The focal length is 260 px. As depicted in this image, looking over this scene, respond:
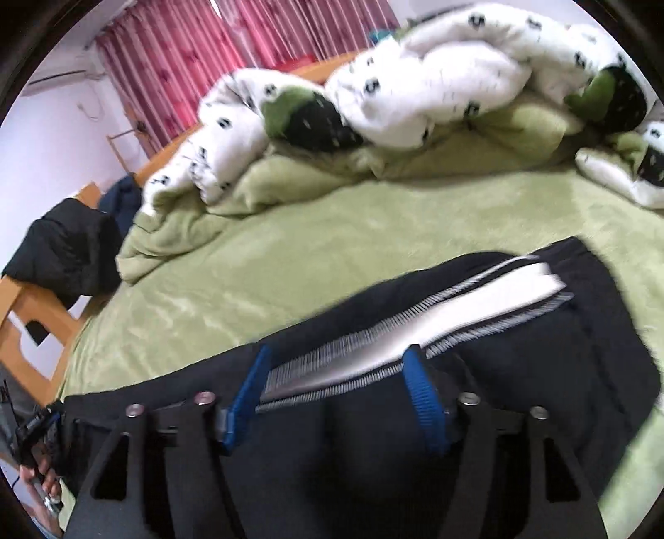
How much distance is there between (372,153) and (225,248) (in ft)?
0.956

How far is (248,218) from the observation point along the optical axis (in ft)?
1.506

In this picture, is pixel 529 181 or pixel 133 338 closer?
pixel 529 181

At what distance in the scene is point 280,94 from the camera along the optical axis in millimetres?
349

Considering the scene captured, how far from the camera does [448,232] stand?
0.253m

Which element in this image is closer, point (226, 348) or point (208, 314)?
point (226, 348)

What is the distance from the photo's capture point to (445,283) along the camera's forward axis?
7.28 inches

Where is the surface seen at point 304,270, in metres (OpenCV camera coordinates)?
(-0.037, -0.014, 0.286)

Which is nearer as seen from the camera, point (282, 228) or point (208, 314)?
point (208, 314)

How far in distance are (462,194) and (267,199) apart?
0.328 meters

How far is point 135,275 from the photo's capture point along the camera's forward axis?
529 mm

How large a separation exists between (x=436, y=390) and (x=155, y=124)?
8.485 feet

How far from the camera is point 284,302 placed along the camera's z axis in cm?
25.7

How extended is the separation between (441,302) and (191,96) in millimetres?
2352

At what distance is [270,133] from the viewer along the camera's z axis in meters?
0.394

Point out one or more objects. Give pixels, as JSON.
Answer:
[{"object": "pants", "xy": [539, 373]}]

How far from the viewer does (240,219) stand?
1.541ft

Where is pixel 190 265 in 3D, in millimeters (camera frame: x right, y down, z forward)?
(-276, -31, 425)
